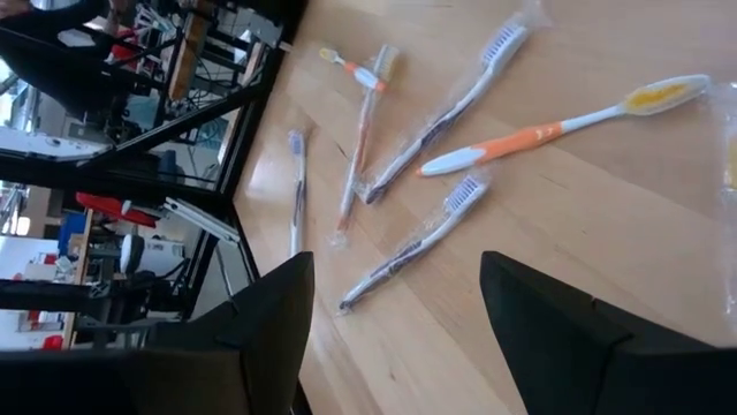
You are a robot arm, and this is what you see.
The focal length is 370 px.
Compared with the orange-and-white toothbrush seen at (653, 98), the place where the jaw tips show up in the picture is lower.
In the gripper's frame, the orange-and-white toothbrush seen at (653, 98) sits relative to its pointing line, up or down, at 0.042 meters up.
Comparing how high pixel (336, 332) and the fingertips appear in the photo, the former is lower.
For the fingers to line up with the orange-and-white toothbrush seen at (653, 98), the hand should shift 0.122 meters right.
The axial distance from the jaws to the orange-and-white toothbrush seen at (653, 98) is 0.083 meters.
